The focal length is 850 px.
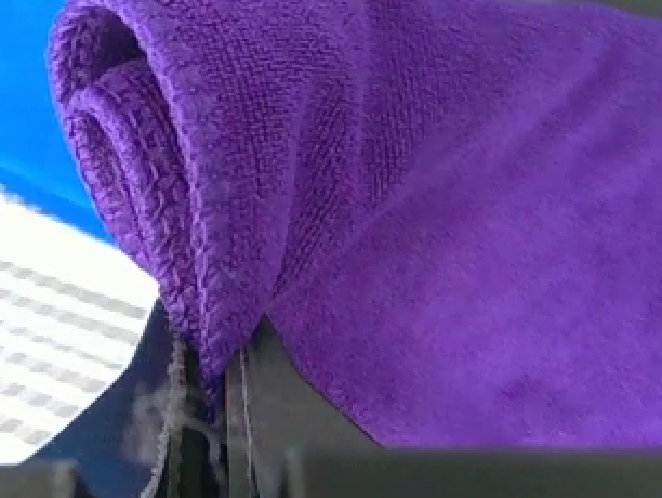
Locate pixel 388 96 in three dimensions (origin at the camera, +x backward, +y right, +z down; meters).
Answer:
(-0.154, 0.010, -0.028)

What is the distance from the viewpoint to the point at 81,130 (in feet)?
0.436

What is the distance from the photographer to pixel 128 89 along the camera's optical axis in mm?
126

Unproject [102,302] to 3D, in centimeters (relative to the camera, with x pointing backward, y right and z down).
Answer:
(-33.6, -9.2, 2.1)

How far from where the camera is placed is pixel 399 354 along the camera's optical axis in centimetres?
18.0

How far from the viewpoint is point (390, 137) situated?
0.157 m

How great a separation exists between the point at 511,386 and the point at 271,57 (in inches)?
4.12

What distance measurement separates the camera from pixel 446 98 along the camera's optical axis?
0.168 m

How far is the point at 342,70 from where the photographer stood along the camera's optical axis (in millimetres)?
141

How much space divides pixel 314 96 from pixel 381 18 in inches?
0.98

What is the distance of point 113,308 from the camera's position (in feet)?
1.098

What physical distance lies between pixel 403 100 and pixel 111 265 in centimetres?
20.2

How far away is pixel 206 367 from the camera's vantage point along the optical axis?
113 mm

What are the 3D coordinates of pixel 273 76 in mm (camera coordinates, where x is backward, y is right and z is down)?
(-130, -9, -27)

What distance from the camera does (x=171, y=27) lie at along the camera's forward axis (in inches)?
4.77
